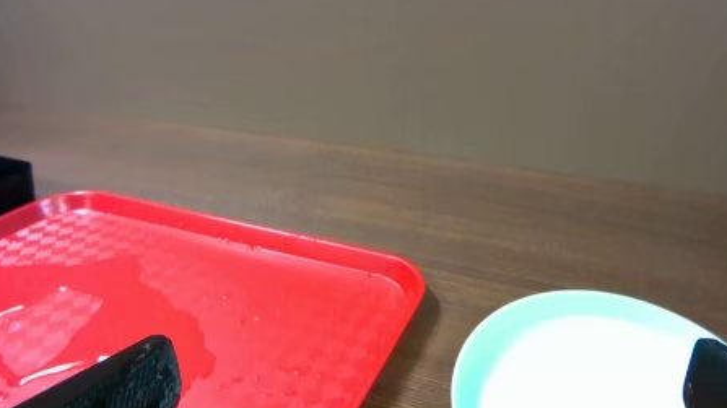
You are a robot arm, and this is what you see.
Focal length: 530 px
> After going 0.56 meters forward, am I still short of the red tray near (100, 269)?
No.
> How far should the hand move laterally to line up with the red tray in metres?
Relative to the jaws, the side-to-side position of the red tray is 0.277 meters left.
